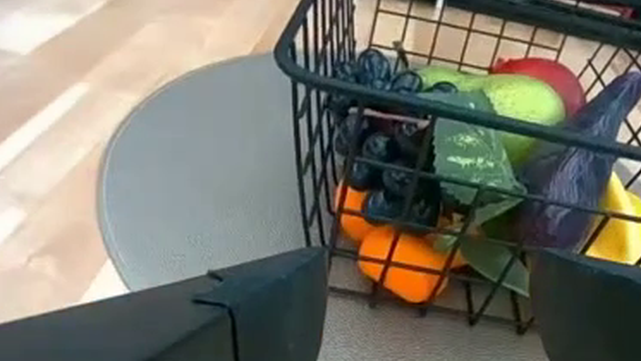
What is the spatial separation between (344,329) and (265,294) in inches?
8.79

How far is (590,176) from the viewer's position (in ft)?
0.78

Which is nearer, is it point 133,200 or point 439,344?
point 439,344

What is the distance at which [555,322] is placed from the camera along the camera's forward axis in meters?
0.10

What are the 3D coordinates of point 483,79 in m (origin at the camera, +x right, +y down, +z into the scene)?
(0.094, -0.058, 0.311)

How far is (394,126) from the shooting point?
0.27 m

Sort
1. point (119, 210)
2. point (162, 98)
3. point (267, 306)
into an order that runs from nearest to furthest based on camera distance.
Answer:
1. point (267, 306)
2. point (119, 210)
3. point (162, 98)

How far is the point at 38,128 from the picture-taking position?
389mm

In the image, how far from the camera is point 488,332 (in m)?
0.29

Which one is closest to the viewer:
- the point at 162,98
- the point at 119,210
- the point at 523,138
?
the point at 523,138

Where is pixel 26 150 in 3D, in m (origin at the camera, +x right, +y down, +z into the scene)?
(-0.183, -0.019, 0.370)

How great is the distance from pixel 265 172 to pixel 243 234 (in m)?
0.06

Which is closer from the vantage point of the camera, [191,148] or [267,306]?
[267,306]

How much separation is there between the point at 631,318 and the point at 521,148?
200 mm

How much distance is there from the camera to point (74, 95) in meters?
0.42

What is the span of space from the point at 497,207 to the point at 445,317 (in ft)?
0.28

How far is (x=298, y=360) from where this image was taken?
3.40 inches

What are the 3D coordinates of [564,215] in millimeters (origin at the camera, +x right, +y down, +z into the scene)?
(108, 16, 235)

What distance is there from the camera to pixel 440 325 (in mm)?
293

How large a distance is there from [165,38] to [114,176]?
0.21 m

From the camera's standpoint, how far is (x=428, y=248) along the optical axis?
0.28m

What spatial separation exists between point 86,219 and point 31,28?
0.25 meters

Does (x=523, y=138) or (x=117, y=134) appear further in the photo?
(x=117, y=134)
